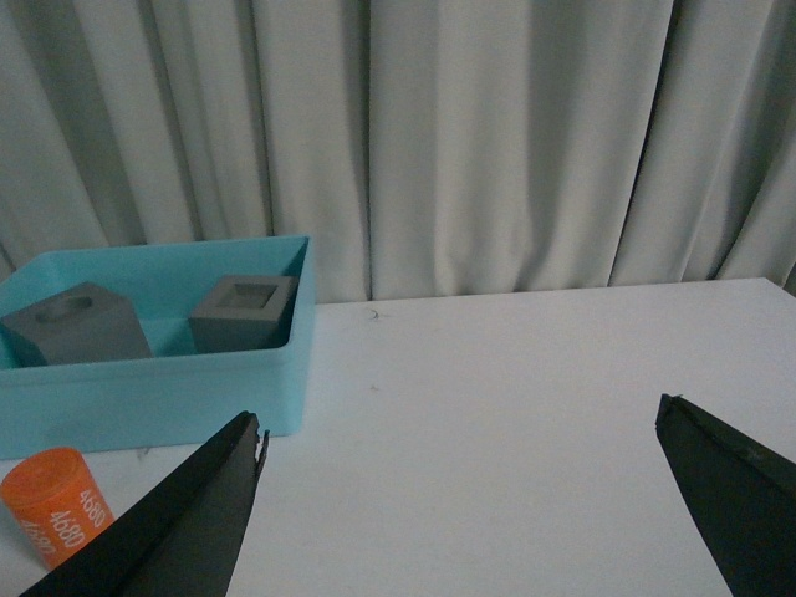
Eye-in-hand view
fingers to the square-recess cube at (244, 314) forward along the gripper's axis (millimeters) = 334
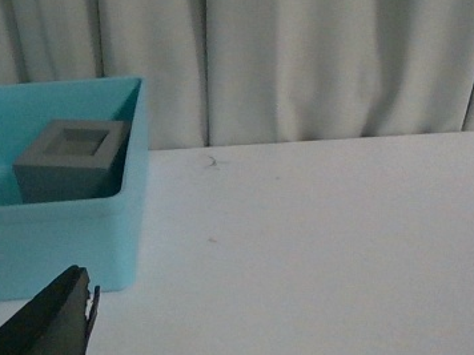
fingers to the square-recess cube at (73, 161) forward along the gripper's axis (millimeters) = 332
